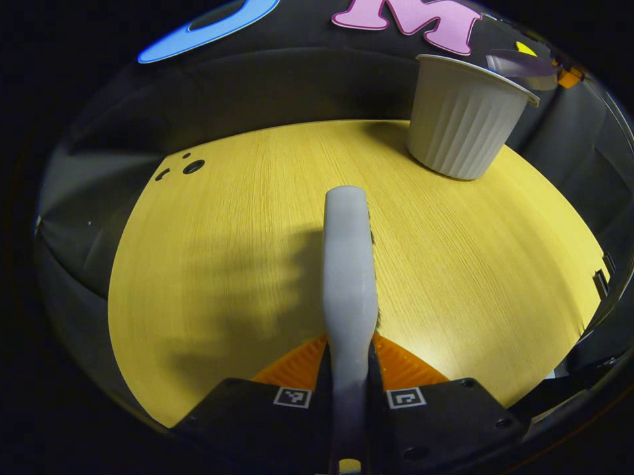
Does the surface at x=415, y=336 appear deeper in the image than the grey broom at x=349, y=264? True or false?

True.

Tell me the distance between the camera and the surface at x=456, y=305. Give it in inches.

7

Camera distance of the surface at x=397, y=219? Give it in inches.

10

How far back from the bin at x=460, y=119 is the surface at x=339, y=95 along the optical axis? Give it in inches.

6

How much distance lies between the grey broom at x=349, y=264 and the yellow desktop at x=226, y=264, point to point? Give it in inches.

6

